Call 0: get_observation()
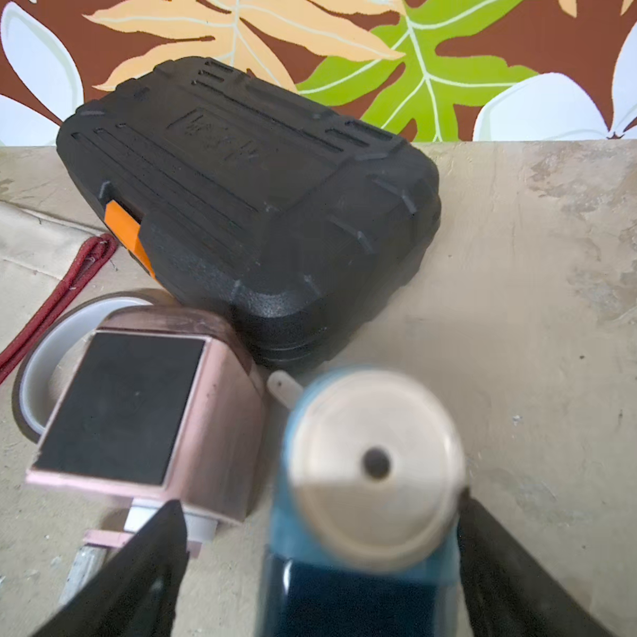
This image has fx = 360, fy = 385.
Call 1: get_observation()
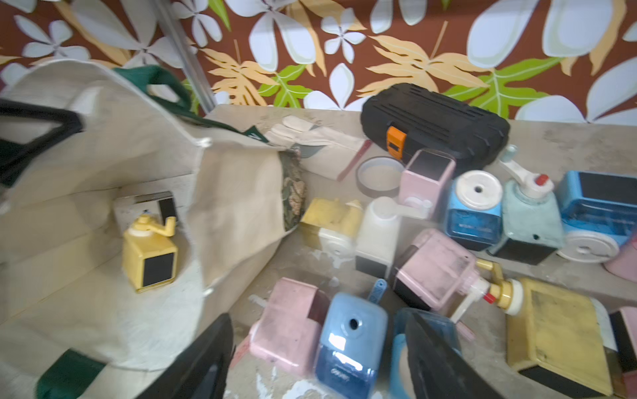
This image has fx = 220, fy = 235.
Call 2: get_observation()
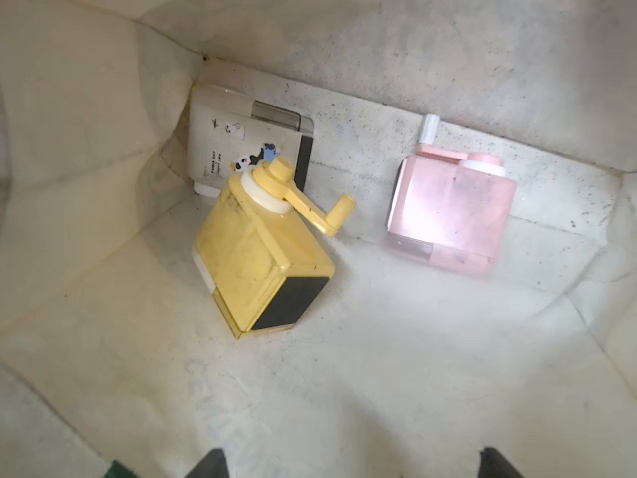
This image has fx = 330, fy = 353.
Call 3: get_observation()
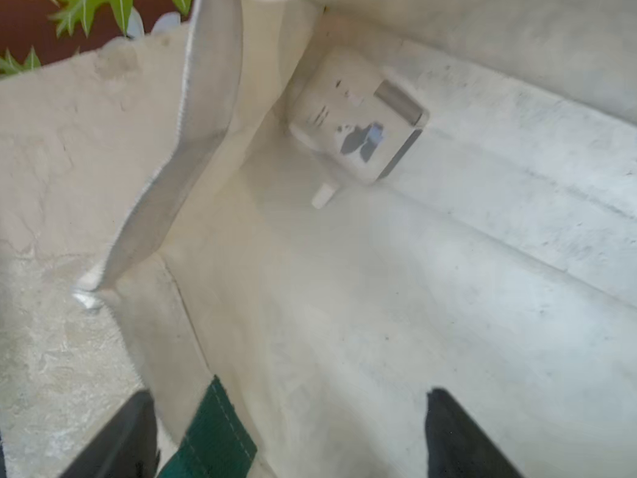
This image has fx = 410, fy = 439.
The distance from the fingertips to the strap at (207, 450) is 3.2 inches.
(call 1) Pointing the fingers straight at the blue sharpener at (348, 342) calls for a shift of 1.0 inches right and 4.2 inches down.
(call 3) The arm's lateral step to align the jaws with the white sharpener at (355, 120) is 1.7 inches right.
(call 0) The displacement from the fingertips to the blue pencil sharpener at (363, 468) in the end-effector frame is 0.4 inches right, 0.5 inches up and 0.2 inches forward.
